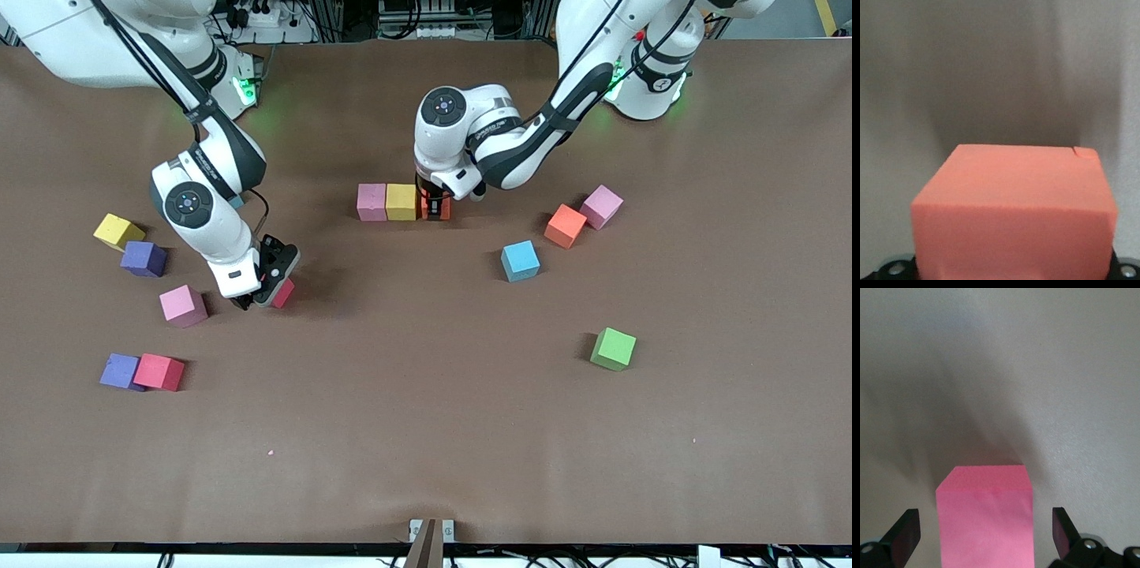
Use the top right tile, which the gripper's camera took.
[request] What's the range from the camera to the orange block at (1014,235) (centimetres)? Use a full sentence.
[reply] The distance from the camera to the orange block at (1014,235) is 11.1 cm.
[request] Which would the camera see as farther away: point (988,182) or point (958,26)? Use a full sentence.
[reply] When point (988,182) and point (958,26) are compared by camera distance, the farther is point (958,26).
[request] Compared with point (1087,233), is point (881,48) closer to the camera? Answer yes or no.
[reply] no
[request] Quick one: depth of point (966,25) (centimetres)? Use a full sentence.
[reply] From the look of it, point (966,25) is 17.2 cm from the camera.
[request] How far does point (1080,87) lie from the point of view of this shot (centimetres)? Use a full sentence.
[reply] The distance between the lens and point (1080,87) is 16.9 cm.
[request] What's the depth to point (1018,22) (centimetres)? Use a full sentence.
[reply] From where the picture was taken, point (1018,22) is about 16.6 cm away.
